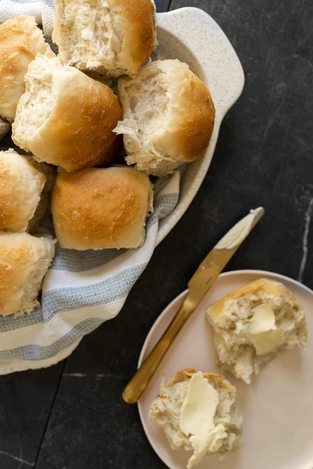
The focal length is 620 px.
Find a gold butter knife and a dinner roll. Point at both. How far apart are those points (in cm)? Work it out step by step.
Gold butter knife: at (193, 300), depth ≈ 52.2 cm
Dinner roll: at (66, 117), depth ≈ 42.6 cm
Offset in the image plane ≈ 16.5 cm
Depth offset = 52.2 − 42.6 = 9.6 cm
Straight-line distance = √(offset in the image plane² + depth offset²) = √(16.5² + 9.6²) = 19.1 cm
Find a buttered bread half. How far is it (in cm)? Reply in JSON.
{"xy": [256, 326], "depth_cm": 50.8}
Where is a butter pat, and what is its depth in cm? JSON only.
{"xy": [264, 330], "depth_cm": 50.3}
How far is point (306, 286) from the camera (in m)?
0.54
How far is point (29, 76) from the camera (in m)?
0.44
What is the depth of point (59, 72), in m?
0.42
